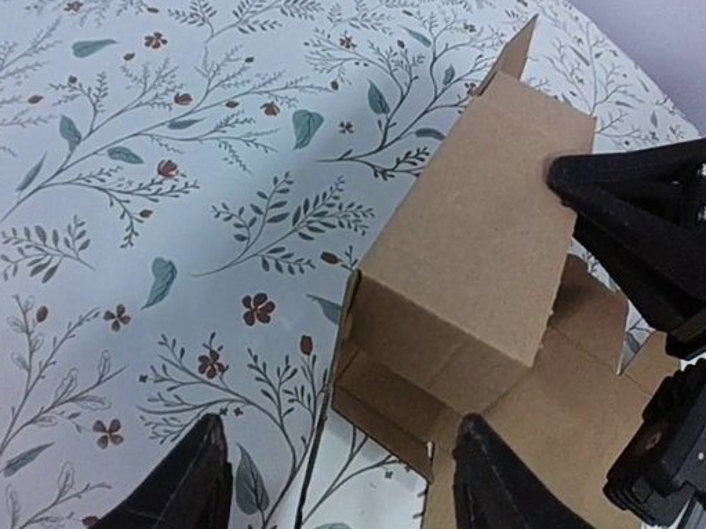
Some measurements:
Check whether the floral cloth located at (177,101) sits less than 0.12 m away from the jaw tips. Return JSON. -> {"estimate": false}
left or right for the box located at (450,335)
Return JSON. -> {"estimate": "right"}
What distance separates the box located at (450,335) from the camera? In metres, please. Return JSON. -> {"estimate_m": 0.138}
